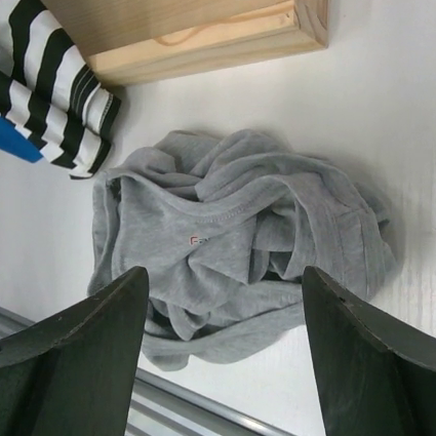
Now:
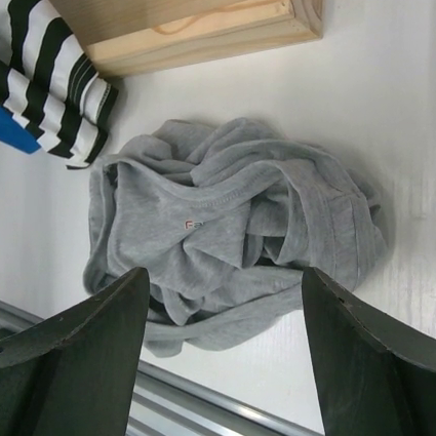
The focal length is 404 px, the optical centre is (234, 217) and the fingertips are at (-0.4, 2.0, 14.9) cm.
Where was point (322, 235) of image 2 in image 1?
[330, 253]
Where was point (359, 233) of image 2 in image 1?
[368, 250]
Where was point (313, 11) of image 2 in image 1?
[318, 21]
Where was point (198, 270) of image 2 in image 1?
[204, 286]
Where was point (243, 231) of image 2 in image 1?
[249, 246]
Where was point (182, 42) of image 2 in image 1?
[185, 53]
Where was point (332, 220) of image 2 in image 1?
[341, 237]
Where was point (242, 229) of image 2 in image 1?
[248, 244]
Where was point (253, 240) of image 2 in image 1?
[260, 255]
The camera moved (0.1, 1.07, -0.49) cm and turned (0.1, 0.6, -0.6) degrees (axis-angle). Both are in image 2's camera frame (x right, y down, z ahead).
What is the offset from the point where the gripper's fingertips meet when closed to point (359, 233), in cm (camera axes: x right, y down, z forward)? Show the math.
In image 1: (368, 250)
Lens distortion: small
With the camera's turn undone = (368, 250) rotated by (-0.1, -0.6, 0.6) degrees = (363, 252)
Shift in y = 252 - 233 = 19 px
Pixels from centre = 252 - 217 = 35 px
Depth = (focal length * move down - pixels from centre * move ahead) / shift = (404 * 1.07 - 35 * (-0.49)) / 19 = (432.28 - (-17.15)) / 19 = 449.43 / 19 = 23.7 cm
Right of the camera = (x - centre x) * depth / focal length = (359 - 234) * 23.7 / 404 = 7.3 cm
Down from the camera = (y - centre y) * depth / focal length = (233 - 217) * 23.7 / 404 = 0.9 cm
From the fingertips = (right, down, depth) - fingertips = (7.3, 0.9, 23.7) - (-0.4, 2.0, 14.9) = (7.7, -1.1, 8.8) cm
Between the fingers? no
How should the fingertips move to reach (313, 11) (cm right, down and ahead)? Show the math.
In image 1: (318, 21)
Lens distortion: small
With the camera's turn undone = (318, 21) rotated by (-0.1, -0.6, 0.6) degrees = (316, 23)
Shift in y = 23 - 11 = 12 px
Pixels from centre = 23 - 217 = -194 px
Depth = (focal length * move down - pixels from centre * move ahead) / shift = (404 * 1.07 - (-194) * (-0.49)) / 12 = (432.28 - 95.06) / 12 = 337.22 / 12 = 28.1 cm
Right of the camera ≈ 5.5 cm
Down from the camera ≈ -14.5 cm
From the fingertips = (right, down, depth) - fingertips = (5.5, -14.5, 28.1) - (-0.4, 2.0, 14.9) = (5.9, -16.5, 13.2) cm
Between the fingers? no
